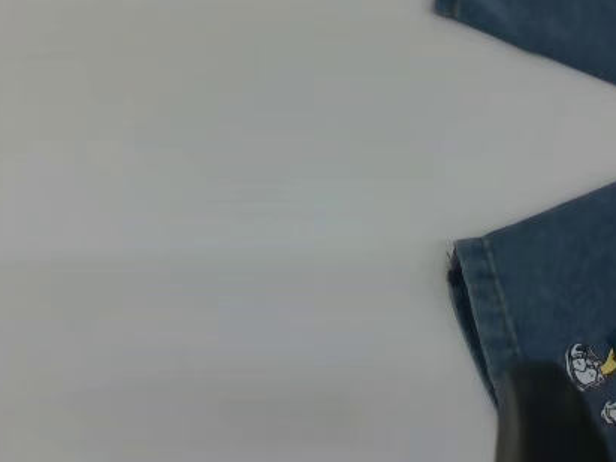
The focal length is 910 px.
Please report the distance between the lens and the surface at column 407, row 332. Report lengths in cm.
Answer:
Roughly 47 cm.
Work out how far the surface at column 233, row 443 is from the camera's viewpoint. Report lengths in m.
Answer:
Around 0.44 m.
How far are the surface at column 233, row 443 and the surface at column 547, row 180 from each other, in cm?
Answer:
I'd say 24 cm.
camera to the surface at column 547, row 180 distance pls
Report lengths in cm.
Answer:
Close to 53 cm.
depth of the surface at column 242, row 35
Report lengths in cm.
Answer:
59 cm or so.
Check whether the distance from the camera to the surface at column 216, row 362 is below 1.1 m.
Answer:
yes
